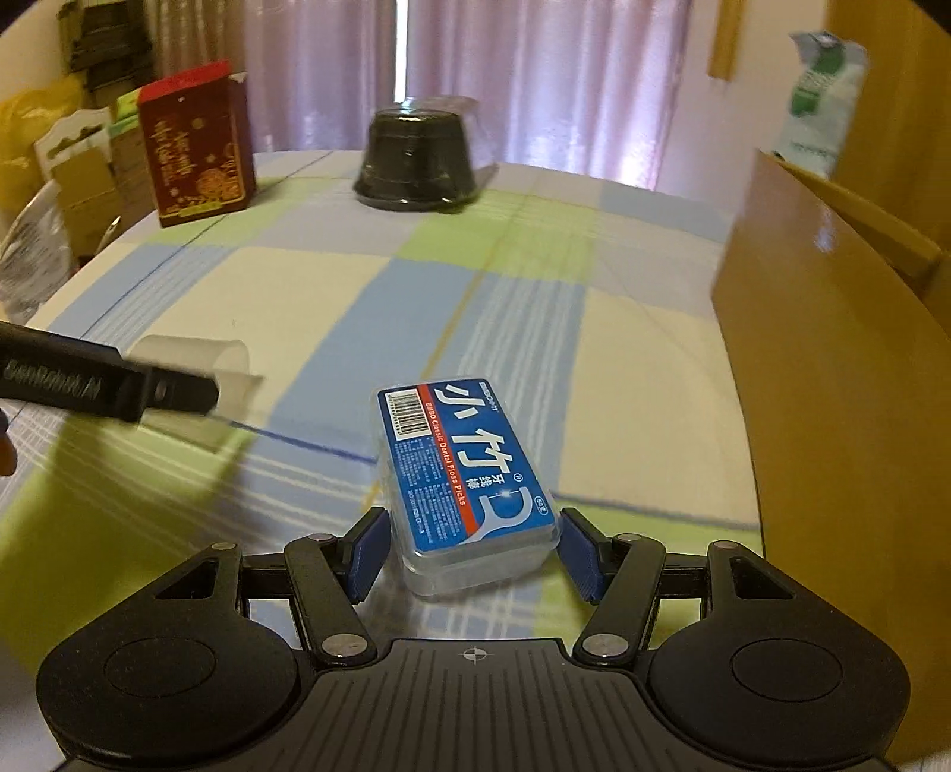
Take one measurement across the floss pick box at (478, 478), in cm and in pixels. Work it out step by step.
Actual size ≈ 4.6 cm
Edges: (387, 497), (532, 467)
Size in the image = sqrt((532 - 387)^2 + (497 - 467)^2) = 148 px
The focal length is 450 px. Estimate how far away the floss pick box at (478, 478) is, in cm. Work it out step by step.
Distance = focal length * actual size / size in the image = 450 * 4.6 / 148 = 14.0 cm
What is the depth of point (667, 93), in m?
0.933
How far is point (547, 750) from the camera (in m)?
0.039
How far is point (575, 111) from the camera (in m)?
1.070
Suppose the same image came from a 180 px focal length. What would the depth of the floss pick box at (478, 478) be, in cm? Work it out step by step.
Distance = focal length * actual size / size in the image = 180 * 4.6 / 148 = 5.6 cm
